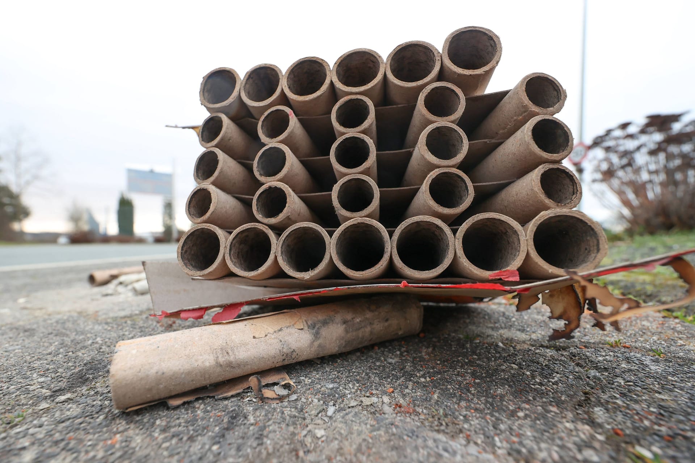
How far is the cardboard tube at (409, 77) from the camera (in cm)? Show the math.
Edges: (413, 40), (413, 103)
True span ≈ 4.2 cm
Apparent span = 103 − 40 = 63 px
Focal length ≈ 410 px
Distance from the camera = focal length × true span ÷ apparent span = 410 × 4.2 ÷ 63 = 27.3 cm
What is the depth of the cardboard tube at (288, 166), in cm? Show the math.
Edges: (267, 144), (307, 193)
True span ≈ 4.2 cm
Apparent span = √((307 − 267)² + (193 − 144)²) = 63 px
Distance from the camera = focal length × true span ÷ apparent span = 410 × 4.2 ÷ 63 = 27.3 cm
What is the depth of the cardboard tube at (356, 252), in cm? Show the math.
Edges: (360, 217), (360, 280)
True span ≈ 3.9 cm
Apparent span = 280 − 217 = 63 px
Distance from the camera = focal length × true span ÷ apparent span = 410 × 3.9 ÷ 63 = 25.4 cm
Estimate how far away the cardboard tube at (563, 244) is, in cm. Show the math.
Edges: (527, 243), (607, 243)
True span ≈ 4.4 cm
Apparent span = 607 − 527 = 80 px
Distance from the camera = focal length × true span ÷ apparent span = 410 × 4.4 ÷ 80 = 22.6 cm
